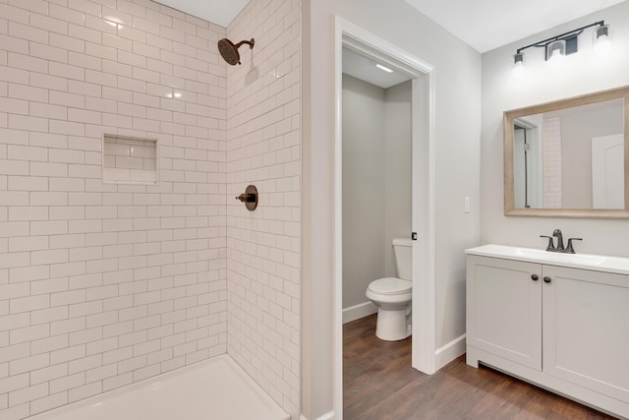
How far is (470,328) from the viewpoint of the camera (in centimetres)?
226

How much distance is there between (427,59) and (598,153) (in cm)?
133

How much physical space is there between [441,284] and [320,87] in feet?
5.50

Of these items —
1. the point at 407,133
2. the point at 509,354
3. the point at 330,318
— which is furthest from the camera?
the point at 407,133

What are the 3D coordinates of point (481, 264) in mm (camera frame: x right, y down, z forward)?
(1208, 392, 2189)

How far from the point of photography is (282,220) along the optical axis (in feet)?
5.40

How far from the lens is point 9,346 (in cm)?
154

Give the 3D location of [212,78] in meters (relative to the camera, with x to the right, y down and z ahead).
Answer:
(-0.73, -0.95, 2.18)

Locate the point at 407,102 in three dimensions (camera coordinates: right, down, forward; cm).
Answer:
(99, -115, 323)

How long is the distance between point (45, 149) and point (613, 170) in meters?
3.44

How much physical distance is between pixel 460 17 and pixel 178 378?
3121 mm

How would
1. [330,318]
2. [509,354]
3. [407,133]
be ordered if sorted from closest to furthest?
[330,318]
[509,354]
[407,133]

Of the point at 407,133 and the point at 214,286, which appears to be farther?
the point at 407,133

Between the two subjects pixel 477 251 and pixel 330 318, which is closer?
pixel 330 318

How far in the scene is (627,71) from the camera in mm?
1938

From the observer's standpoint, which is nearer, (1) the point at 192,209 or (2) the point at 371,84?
(1) the point at 192,209

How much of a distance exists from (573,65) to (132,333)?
11.5 feet

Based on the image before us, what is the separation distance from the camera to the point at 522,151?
2400 mm

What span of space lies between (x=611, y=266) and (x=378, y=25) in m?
1.92

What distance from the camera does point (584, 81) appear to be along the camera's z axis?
6.90ft

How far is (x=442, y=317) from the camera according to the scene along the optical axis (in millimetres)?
2279

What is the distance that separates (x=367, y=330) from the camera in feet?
9.62

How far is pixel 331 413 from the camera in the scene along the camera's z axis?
62.1 inches
